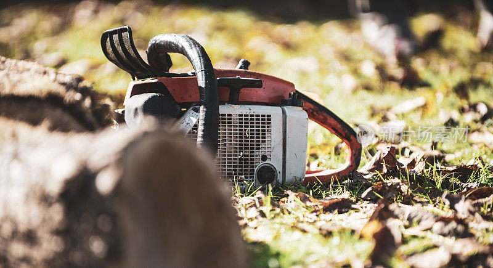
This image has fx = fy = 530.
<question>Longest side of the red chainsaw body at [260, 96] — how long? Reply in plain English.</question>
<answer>The real-world length of the red chainsaw body at [260, 96] comes to approximately 395 mm.</answer>
